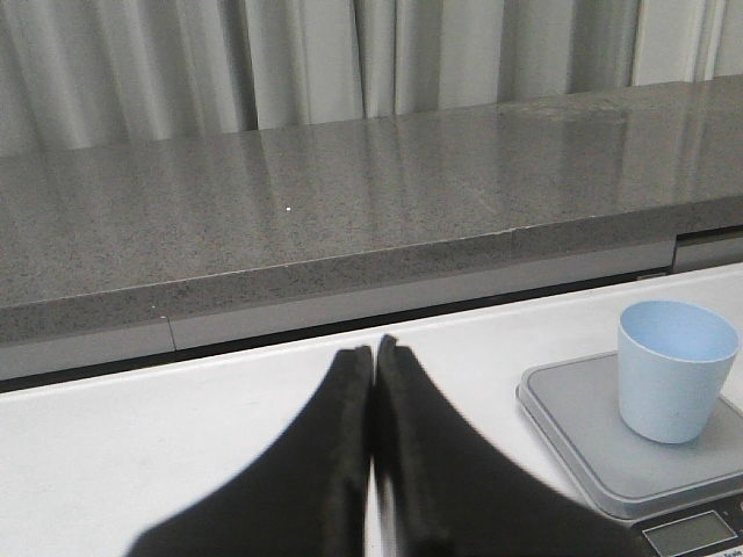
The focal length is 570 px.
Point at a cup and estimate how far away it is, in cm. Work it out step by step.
Pixel: (679, 342)
Opposite edges: (637, 432), (691, 304)
Size in the image = √((691 - 637)² + (432 - 304)²) = 139 px
Physical size ≈ 10.1 cm
Distance from the camera = focal length × physical size / size in the image = 570 × 10.1 / 139 = 41.4 cm
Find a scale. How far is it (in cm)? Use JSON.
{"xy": [677, 493], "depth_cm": 37.9}
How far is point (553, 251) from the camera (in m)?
0.642
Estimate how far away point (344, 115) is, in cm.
115.5
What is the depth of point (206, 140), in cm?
107.0
